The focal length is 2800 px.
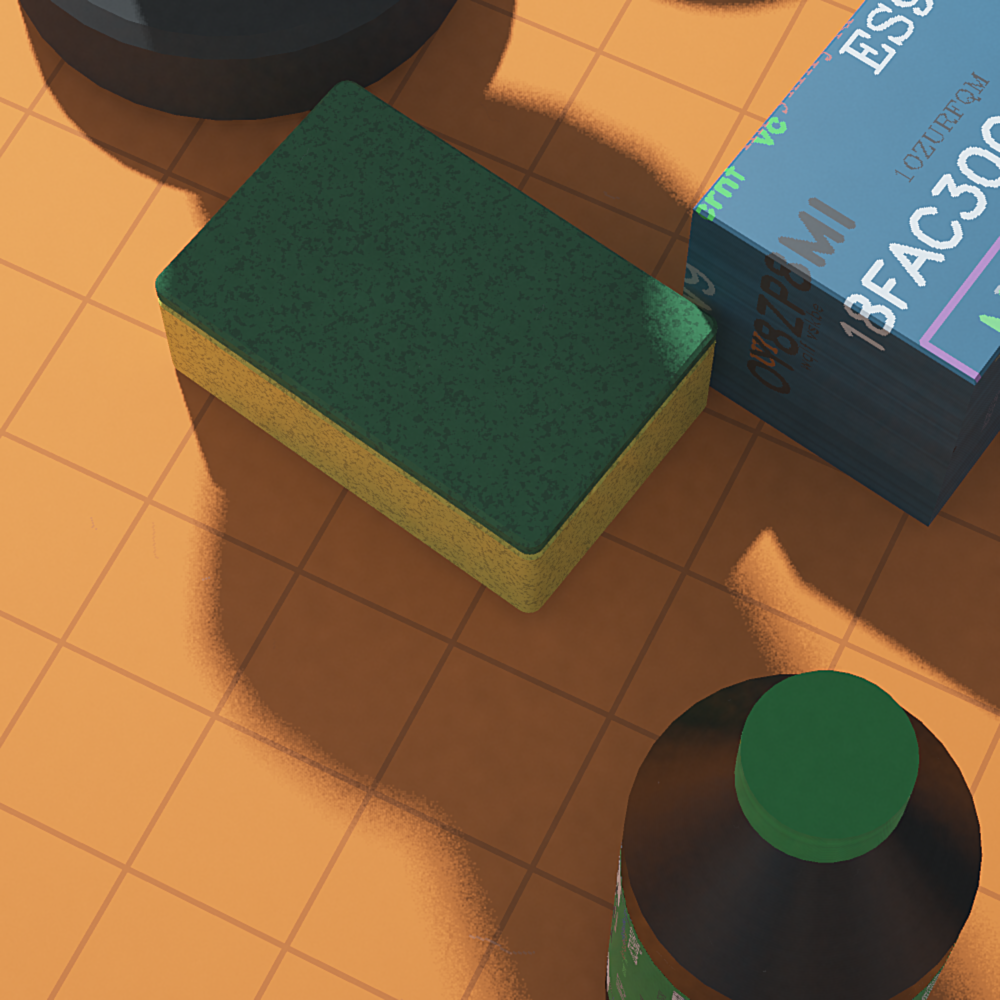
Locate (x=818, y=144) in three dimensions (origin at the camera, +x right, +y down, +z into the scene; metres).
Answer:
(0.070, -0.078, 0.616)

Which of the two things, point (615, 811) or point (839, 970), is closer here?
point (839, 970)

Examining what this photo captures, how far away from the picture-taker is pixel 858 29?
629mm

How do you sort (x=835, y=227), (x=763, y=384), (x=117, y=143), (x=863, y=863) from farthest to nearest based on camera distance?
(x=117, y=143) > (x=763, y=384) > (x=835, y=227) > (x=863, y=863)

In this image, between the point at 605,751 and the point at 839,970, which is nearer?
the point at 839,970

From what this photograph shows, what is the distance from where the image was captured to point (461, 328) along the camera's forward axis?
2.085 ft

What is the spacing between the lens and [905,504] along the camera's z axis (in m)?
0.656

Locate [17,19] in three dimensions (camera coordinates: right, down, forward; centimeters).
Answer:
(-12.4, -12.3, 71.9)

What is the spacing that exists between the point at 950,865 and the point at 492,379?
17.8 cm

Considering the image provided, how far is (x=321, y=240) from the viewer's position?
64.5cm

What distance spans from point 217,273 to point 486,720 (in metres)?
0.119

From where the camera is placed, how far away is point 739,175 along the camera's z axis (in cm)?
61.3

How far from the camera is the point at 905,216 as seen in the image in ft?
1.996

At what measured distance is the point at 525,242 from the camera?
0.645 metres

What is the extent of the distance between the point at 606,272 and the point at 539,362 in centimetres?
2.8

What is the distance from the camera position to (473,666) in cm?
64.4

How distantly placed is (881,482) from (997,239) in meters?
0.074

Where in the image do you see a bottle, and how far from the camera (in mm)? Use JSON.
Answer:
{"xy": [793, 850], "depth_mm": 474}
